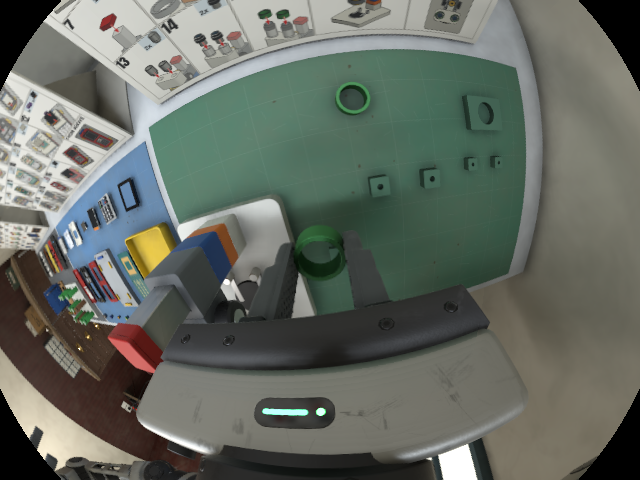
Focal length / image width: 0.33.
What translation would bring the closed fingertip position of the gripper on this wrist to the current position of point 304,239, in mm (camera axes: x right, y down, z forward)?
(-10, -7, -20)

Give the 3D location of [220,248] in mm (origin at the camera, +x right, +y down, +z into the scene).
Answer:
(-94, 8, 186)

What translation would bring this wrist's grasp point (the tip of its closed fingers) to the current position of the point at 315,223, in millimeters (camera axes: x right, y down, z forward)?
(-6, -26, 104)

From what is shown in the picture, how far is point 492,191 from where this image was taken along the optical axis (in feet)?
0.752

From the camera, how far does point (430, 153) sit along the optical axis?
0.214m

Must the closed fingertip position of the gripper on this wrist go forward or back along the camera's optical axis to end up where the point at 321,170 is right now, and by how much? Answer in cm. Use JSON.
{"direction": "forward", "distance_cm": 7.6}

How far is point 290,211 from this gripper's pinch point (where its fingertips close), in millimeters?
112

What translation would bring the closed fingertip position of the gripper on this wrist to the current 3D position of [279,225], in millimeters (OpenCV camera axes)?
(-46, -23, 82)

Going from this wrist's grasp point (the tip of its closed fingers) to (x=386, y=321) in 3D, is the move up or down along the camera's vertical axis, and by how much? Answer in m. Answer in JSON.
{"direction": "down", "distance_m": 0.017}

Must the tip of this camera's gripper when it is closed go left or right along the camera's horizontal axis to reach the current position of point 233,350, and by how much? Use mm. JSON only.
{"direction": "left", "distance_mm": 27}

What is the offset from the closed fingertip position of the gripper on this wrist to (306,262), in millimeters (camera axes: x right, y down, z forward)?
(-10, 10, 1)

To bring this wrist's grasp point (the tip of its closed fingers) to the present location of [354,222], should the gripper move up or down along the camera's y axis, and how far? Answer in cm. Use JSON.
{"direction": "up", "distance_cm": 2.8}

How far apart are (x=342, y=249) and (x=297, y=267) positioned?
0.107ft

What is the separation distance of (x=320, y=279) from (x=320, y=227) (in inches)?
1.41

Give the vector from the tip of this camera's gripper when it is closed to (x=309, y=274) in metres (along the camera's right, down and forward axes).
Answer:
(-0.007, 0.017, -0.009)

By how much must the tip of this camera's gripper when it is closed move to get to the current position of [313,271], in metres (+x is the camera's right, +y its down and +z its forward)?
(-0.005, 0.016, -0.004)

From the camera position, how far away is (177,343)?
6.1 cm

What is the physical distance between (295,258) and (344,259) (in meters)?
0.032

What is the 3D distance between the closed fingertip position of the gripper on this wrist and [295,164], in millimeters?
119

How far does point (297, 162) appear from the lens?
22.4 centimetres
